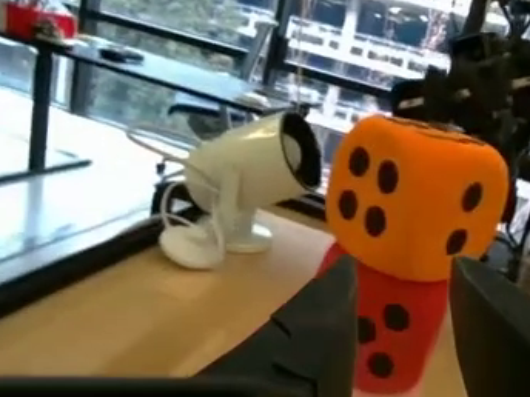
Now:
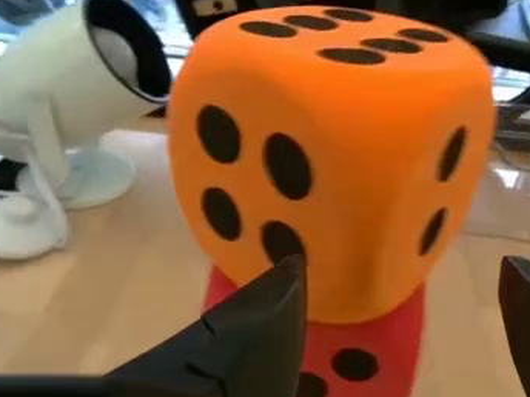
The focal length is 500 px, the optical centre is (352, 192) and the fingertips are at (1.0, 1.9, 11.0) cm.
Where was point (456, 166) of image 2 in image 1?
[476, 206]
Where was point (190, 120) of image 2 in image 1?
[348, 155]
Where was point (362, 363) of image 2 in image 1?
[400, 317]
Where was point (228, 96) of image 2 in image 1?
[369, 141]
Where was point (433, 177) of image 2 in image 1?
[459, 206]
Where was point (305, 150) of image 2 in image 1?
[398, 171]
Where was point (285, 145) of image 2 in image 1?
[389, 167]
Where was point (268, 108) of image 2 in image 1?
[386, 148]
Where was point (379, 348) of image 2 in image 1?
[412, 309]
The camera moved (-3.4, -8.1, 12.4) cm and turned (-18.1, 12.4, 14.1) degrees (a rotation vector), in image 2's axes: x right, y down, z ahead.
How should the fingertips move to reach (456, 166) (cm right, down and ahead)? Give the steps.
In image 1: (476, 206)
Lens distortion: small
With the camera's turn undone = (476, 206) rotated by (18.1, -12.4, -14.1) degrees = (349, 28)
Parallax in y = 28 - 166 = -138 px
Pixels from centre = 28 - 192 = -164 px
Depth = (focal length * move down - pixels from centre * move ahead) / parallax = (500 * (-8.1) - (-164) * 12.4) / (-138) = (-4050 - (-2033.6)) / (-138) = -2016.4 / (-138) = 14.6 cm
Right of the camera = (x - centre x) * depth / focal length = (456 - 352) * 14.6 / 500 = 3.0 cm
Down from the camera = (y - centre y) * depth / focal length = (166 - 192) * 14.6 / 500 = -0.8 cm
Offset = (right, down, depth) - fingertips = (3.0, -0.8, 14.6) - (1.0, 1.9, 11.0) = (2.0, -2.7, 3.6) cm
If I closed now, would that point be between the fingertips? no
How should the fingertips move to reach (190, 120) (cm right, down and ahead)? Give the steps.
In image 1: (348, 155)
Lens distortion: small
With the camera's turn undone = (348, 155) rotated by (18.1, -12.4, -14.1) degrees = (202, 1)
Parallax in y = 1 - 120 = -119 px
Pixels from centre = 1 - 192 = -191 px
Depth = (focal length * move down - pixels from centre * move ahead) / parallax = (500 * (-8.1) - (-191) * 12.4) / (-119) = (-4050 - (-2368.4)) / (-119) = -1681.6 / (-119) = 14.1 cm
Right of the camera = (x - centre x) * depth / focal length = (190 - 352) * 14.1 / 500 = -4.6 cm
Down from the camera = (y - centre y) * depth / focal length = (120 - 192) * 14.1 / 500 = -2.0 cm
Offset = (right, down, depth) - fingertips = (-4.6, -2.0, 14.1) - (1.0, 1.9, 11.0) = (-5.6, -3.9, 3.1) cm
If I closed now, would that point be between the fingertips? no
